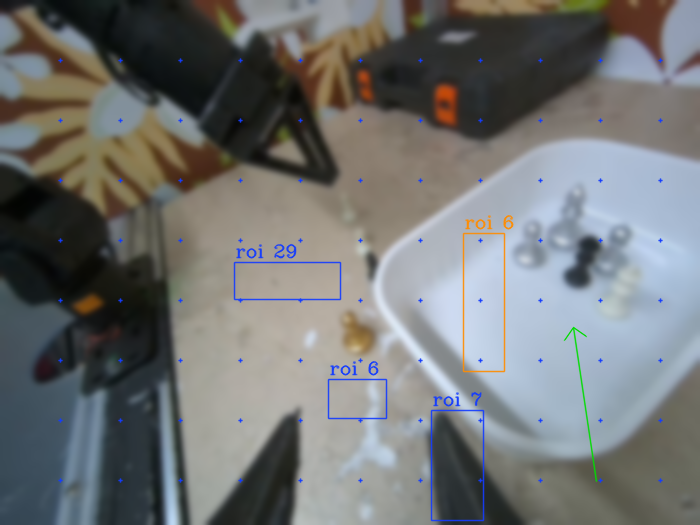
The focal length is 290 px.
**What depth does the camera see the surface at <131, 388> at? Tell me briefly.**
It's about 30.0 centimetres away.

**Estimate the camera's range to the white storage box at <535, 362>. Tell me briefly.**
It's roughly 20.6 centimetres from the lens.

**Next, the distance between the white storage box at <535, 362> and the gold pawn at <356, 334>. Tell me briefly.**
Roughly 13.5 centimetres.

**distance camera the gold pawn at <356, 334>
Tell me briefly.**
Depth: 24.9 centimetres.

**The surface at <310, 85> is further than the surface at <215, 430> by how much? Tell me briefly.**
Approximately 39.9 centimetres.

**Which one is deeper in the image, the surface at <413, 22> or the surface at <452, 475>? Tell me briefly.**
My answer is the surface at <413, 22>.

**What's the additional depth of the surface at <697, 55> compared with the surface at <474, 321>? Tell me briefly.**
The gap is 14.1 centimetres.

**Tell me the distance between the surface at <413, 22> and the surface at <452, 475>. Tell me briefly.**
My estimate is 85.7 centimetres.

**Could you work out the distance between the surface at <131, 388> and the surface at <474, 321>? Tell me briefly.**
About 33.2 centimetres.

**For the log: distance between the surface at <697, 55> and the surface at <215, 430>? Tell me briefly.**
I get 71.8 centimetres.

